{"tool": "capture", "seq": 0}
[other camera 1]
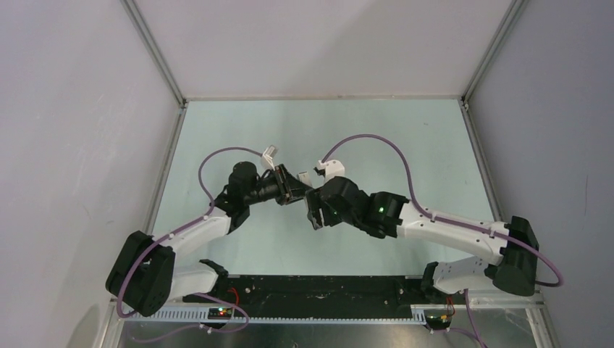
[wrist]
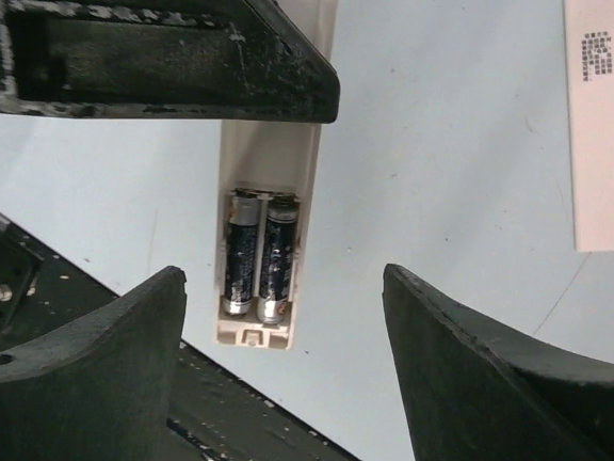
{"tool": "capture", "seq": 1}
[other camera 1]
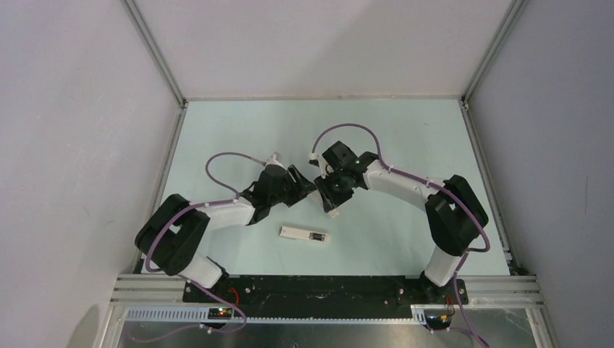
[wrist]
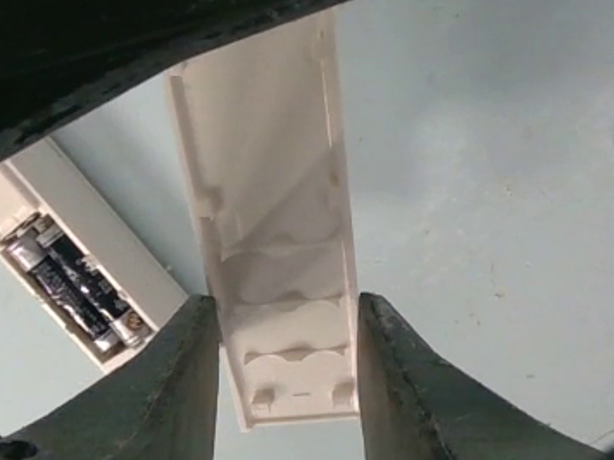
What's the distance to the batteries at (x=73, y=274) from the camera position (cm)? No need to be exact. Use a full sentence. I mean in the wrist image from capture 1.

By my estimate, the batteries at (x=73, y=274) are 21 centimeters from the camera.

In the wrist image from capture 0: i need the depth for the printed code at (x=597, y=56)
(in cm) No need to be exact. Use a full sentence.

The range from the camera to the printed code at (x=597, y=56) is 27 centimeters.

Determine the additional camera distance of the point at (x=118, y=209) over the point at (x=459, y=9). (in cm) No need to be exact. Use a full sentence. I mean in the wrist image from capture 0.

Along the depth axis, the point at (x=118, y=209) lies beyond the point at (x=459, y=9) by 5 centimeters.

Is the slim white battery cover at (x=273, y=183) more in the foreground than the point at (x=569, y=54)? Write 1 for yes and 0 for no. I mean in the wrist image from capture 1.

1

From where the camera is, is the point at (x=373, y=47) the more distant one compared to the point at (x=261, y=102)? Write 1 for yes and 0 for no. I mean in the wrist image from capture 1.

1

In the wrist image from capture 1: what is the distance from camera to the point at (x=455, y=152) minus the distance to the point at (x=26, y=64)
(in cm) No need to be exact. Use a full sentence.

The front-to-back separation from the point at (x=26, y=64) back to the point at (x=455, y=152) is 11 centimeters.

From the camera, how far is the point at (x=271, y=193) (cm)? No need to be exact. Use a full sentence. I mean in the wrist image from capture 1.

Seen from the camera, the point at (x=271, y=193) lies at a depth of 13 centimeters.

